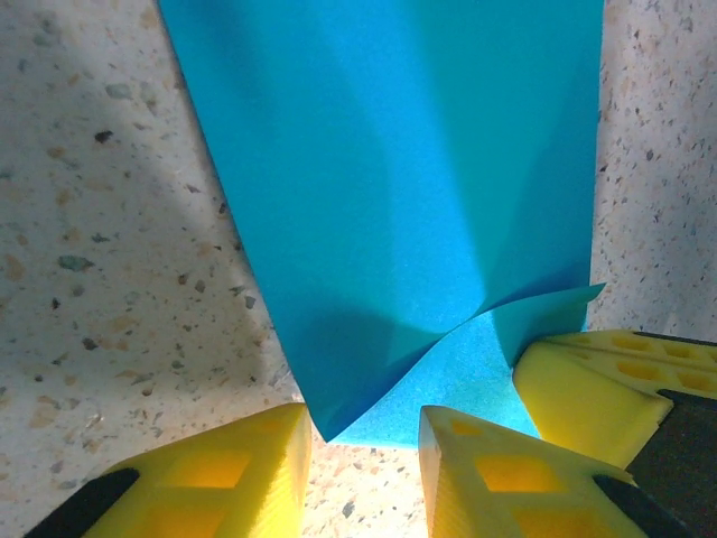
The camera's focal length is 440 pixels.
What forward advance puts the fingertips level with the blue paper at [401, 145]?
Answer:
~2.4 cm
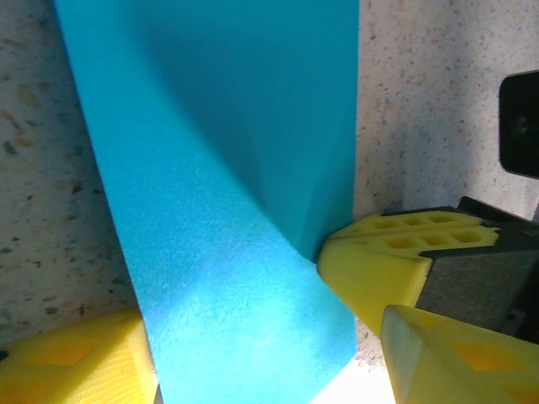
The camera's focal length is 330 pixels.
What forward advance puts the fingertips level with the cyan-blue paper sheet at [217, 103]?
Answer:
~2.6 cm
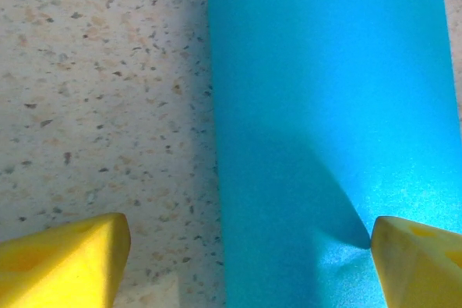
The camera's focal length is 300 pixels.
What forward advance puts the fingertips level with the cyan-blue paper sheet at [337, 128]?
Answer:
~2.0 cm
